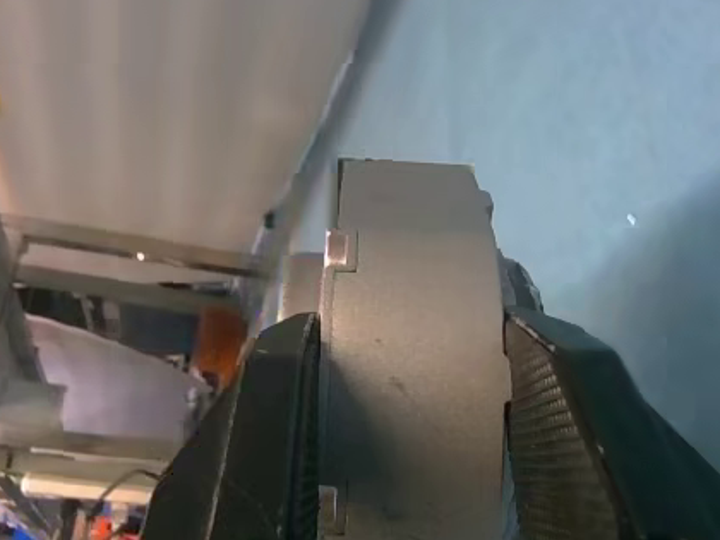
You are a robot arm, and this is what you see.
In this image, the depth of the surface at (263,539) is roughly 61 mm.
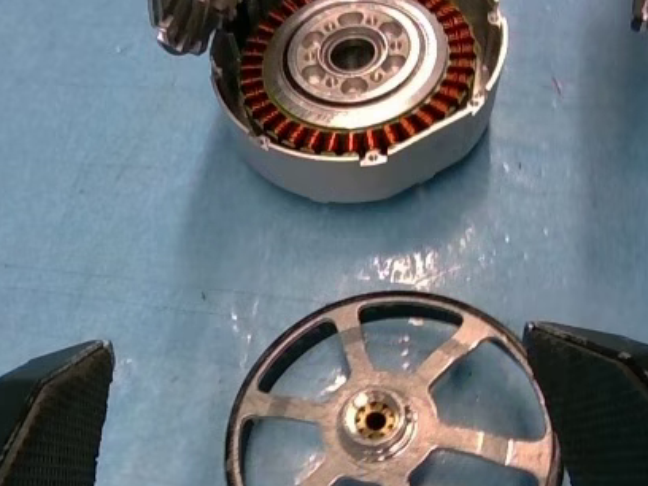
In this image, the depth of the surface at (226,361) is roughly 197 mm.
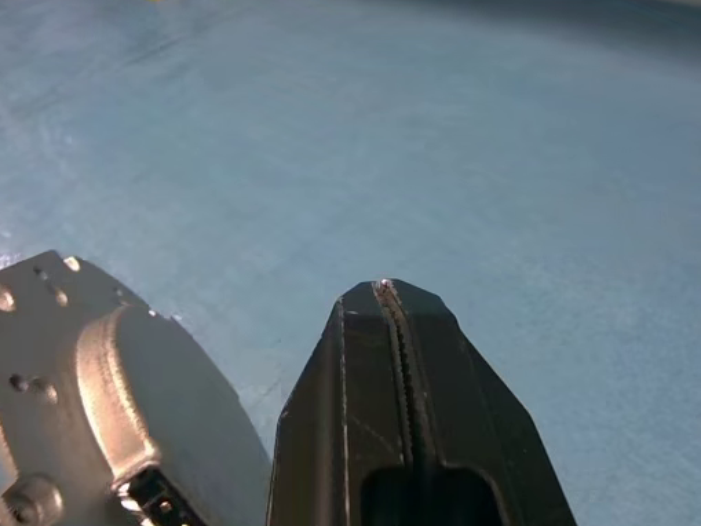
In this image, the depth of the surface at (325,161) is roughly 408 mm.
